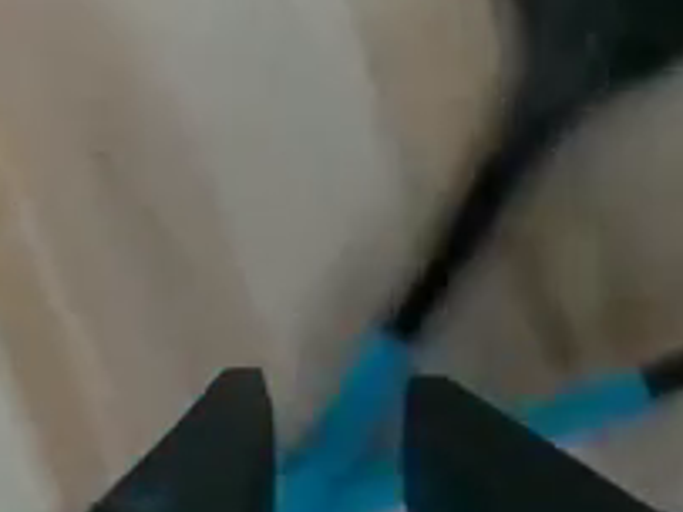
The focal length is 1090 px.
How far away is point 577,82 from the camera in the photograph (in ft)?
0.349

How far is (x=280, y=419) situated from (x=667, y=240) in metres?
0.044

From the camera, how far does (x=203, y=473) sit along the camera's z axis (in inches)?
3.17

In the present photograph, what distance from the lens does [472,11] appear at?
0.353ft

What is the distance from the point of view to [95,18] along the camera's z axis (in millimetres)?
107

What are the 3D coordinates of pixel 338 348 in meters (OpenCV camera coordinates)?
(-0.001, 0.010, 0.116)

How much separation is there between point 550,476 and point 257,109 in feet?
0.156

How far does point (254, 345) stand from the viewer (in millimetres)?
116

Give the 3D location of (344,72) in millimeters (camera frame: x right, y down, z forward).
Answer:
(0, -18, 109)

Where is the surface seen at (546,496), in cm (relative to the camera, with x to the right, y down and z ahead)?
(1.4, 1.7, 7.9)

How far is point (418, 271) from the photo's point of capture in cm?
11.4

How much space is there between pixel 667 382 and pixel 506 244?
0.074ft

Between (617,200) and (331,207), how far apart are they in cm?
2.9

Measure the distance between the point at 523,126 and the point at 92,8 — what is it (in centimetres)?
4.4

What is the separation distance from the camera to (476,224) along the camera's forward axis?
11.2 centimetres

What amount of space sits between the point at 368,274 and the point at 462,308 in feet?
0.034

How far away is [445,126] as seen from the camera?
0.110 m

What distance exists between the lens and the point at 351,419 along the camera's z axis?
4.59 inches
